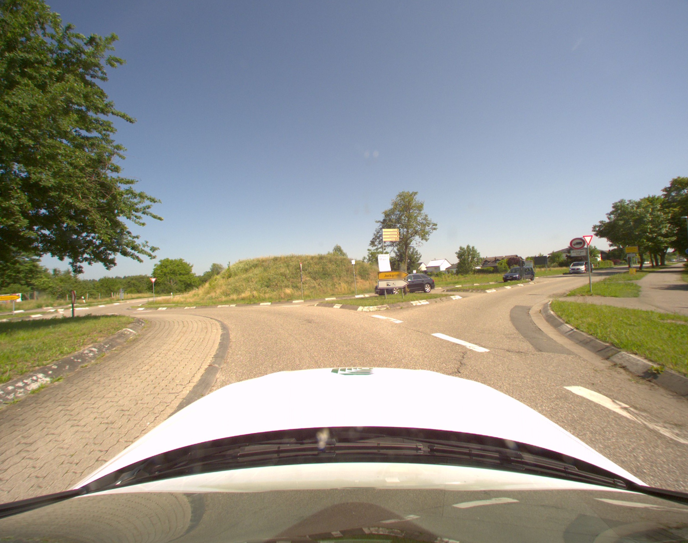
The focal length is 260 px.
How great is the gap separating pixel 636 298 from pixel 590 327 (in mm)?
9345

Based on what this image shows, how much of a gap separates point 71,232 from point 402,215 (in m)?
13.2

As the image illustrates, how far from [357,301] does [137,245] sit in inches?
345

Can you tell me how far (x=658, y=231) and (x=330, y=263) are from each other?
36.2 metres

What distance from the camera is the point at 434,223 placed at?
1296 cm

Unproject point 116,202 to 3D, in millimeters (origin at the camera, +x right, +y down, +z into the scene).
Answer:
(-6959, -2006, 7722)

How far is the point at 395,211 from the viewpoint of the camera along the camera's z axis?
14590 mm

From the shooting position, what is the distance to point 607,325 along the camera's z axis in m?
5.52

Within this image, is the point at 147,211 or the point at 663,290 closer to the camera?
the point at 147,211

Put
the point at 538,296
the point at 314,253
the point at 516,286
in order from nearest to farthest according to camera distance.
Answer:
the point at 538,296 < the point at 516,286 < the point at 314,253

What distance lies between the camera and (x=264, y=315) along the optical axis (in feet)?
32.5

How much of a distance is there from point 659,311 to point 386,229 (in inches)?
411

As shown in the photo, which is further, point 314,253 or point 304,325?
point 314,253

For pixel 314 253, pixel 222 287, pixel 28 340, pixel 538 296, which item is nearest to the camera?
pixel 28 340

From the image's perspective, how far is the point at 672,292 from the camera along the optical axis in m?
12.4

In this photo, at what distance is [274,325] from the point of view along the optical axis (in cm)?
754

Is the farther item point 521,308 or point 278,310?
point 278,310

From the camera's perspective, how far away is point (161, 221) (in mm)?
10277

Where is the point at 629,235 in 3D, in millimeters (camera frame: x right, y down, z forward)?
(32312, -3993, 29666)

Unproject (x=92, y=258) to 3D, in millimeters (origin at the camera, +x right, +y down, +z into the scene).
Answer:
(-9228, -398, 9279)

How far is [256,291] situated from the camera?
2574 cm

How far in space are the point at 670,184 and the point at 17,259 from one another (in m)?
57.8

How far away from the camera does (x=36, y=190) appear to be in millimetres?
6062
